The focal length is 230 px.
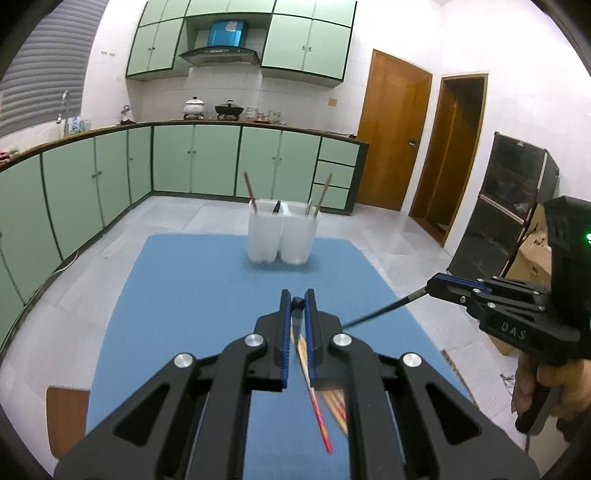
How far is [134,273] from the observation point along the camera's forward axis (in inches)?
14.86

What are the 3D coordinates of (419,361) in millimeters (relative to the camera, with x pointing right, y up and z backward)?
(42, -41, -62)

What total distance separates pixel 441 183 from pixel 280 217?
9.855 ft

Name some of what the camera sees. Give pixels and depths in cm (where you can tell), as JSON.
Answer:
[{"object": "brown seat", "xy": [68, 417]}, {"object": "dark glass cabinet", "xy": [517, 207]}, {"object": "blue table", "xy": [185, 295], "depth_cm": 36.7}, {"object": "black chopstick", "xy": [297, 304], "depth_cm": 12.2}]

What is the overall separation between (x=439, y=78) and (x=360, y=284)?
123.52 inches

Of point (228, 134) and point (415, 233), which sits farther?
point (415, 233)

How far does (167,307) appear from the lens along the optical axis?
0.33 metres

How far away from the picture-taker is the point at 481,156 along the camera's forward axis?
1.52 meters

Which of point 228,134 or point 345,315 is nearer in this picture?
point 345,315

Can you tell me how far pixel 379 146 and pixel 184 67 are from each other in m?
2.50

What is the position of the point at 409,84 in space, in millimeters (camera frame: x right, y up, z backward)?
(1413, 1989, -2072)

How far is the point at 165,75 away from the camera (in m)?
1.70

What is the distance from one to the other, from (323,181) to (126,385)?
2.15 meters

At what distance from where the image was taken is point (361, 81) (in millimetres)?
2083

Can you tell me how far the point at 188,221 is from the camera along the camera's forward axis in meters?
1.67

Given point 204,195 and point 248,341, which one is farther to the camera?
point 204,195

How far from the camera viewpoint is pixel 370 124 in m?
2.35

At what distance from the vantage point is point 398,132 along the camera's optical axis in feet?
7.88
